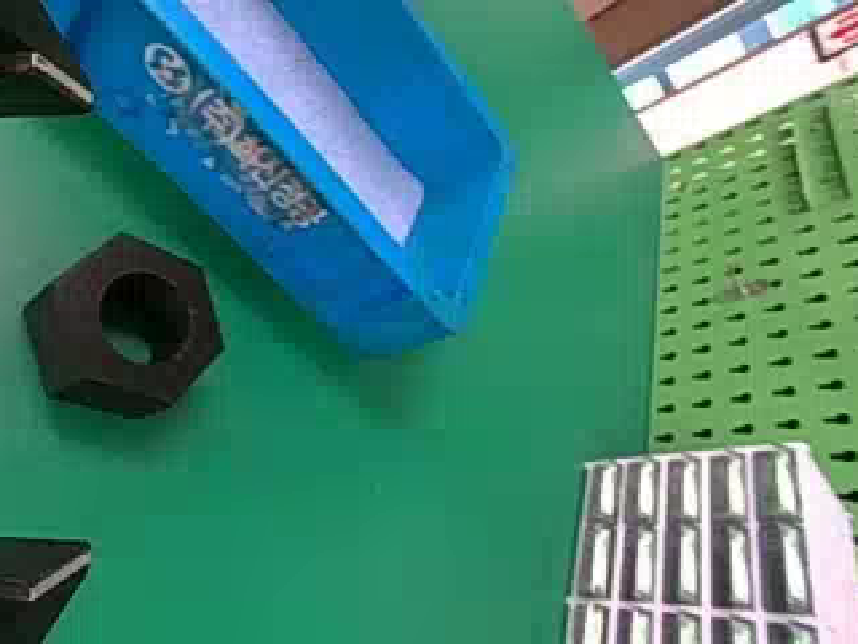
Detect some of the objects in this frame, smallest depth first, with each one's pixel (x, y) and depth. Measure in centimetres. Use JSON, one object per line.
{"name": "black hex nut", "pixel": [127, 283], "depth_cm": 32.6}
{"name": "blue plastic bin", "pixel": [395, 258], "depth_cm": 37.9}
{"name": "white paper piece", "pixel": [253, 33], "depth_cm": 46.9}

